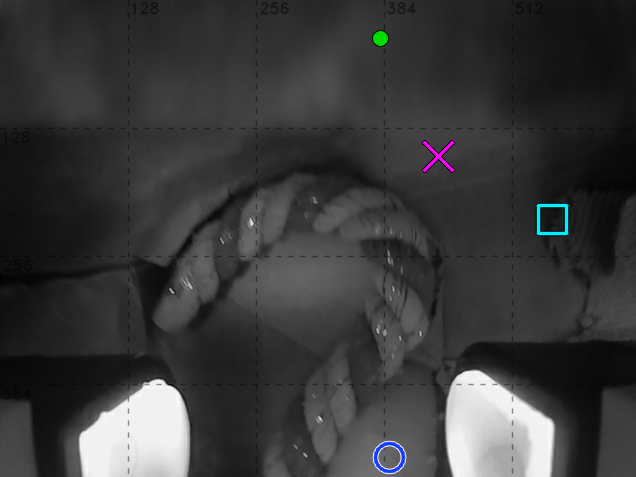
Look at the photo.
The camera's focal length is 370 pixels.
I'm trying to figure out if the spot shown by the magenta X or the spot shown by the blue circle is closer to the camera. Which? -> The spot shown by the blue circle.
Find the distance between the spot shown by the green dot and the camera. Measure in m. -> 0.117 metres.
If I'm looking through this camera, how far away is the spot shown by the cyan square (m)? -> 0.115 metres.
